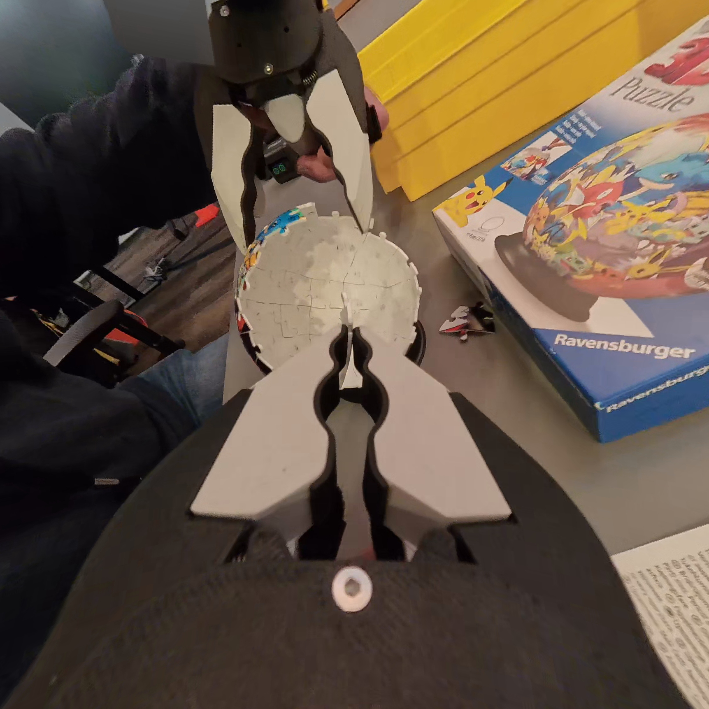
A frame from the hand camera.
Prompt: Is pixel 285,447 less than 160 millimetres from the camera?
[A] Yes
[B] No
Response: A

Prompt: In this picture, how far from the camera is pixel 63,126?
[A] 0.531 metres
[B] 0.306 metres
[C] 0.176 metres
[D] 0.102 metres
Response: B

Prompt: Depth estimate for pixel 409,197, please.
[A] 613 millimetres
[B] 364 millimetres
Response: B

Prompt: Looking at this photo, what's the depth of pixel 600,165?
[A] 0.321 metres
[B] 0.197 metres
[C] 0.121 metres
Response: B

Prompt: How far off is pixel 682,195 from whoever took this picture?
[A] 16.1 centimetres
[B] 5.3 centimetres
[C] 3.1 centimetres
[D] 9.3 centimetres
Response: A

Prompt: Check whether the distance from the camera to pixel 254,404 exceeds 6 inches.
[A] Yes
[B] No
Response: B

